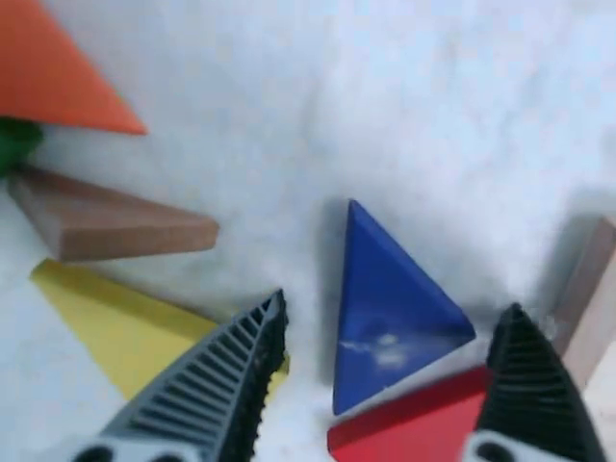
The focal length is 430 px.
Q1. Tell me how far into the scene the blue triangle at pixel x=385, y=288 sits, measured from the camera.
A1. Roughly 10.0 centimetres from the viewpoint.

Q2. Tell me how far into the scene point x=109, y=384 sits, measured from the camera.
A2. Roughly 13.1 centimetres from the viewpoint.

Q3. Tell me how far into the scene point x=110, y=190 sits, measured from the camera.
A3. Roughly 9.7 centimetres from the viewpoint.

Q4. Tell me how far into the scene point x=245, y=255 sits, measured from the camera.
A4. Roughly 10.6 centimetres from the viewpoint.

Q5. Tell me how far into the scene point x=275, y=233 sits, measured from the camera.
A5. Roughly 10.2 centimetres from the viewpoint.

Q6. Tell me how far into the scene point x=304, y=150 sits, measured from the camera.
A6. Roughly 9.2 centimetres from the viewpoint.

